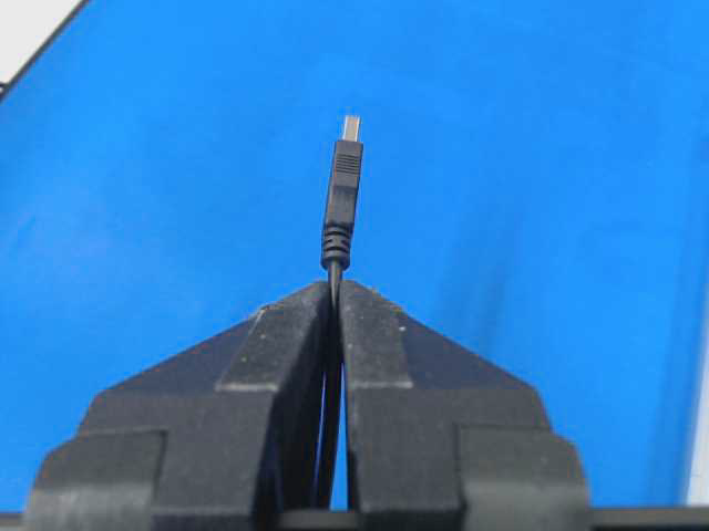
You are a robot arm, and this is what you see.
Give the depth of the spot at x=356, y=17 relative to the camera. A rough figure will do.
Maybe 35 cm.

depth of the spot at x=257, y=281
A rough figure will do.
Its depth is about 27 cm.

Need depth of the spot at x=123, y=469 from the camera. A rough figure will do.
The camera is 7 cm from the spot at x=123, y=469.

How far from the camera would you say the spot at x=503, y=460 is? A rough figure will do.
Close to 7 cm.

